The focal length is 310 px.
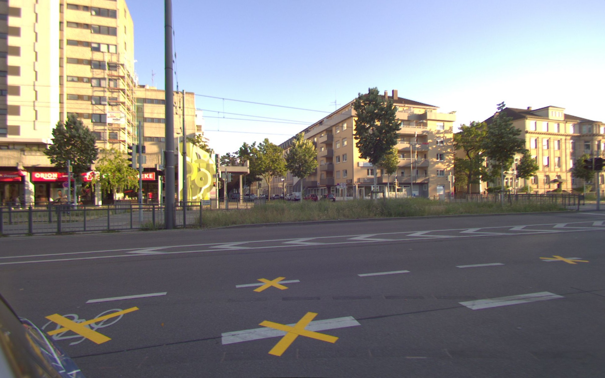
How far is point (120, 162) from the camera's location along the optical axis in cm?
3504

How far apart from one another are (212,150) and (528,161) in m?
44.1

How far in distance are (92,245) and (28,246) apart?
1566 mm

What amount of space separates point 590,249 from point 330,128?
5603 centimetres

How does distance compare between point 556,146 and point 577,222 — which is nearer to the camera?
point 577,222

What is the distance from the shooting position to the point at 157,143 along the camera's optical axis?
59489 mm

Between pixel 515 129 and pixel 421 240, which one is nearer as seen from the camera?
pixel 421 240

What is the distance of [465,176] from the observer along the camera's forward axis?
63810 mm

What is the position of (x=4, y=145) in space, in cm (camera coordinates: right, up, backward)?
(-3934, 556, -4219)

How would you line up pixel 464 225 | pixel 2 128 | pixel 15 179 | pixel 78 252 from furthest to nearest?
pixel 2 128 > pixel 15 179 > pixel 464 225 > pixel 78 252

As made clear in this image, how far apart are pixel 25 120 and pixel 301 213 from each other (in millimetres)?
50379

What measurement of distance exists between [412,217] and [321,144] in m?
51.1

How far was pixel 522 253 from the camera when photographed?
6.83 meters

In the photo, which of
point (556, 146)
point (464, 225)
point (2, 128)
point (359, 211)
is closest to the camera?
point (464, 225)

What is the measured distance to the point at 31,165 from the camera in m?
36.3

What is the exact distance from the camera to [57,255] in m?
7.24

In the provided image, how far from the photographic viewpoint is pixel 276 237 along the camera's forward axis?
30.6 feet

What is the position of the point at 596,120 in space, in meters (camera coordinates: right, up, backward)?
(65.53, 14.48, -69.07)

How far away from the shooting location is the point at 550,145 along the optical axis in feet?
221

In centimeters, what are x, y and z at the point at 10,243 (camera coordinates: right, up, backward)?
(-815, -153, -891)

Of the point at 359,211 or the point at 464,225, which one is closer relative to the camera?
the point at 464,225

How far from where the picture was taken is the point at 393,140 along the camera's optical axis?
15407 millimetres

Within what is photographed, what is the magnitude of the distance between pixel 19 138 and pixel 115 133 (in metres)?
11.9
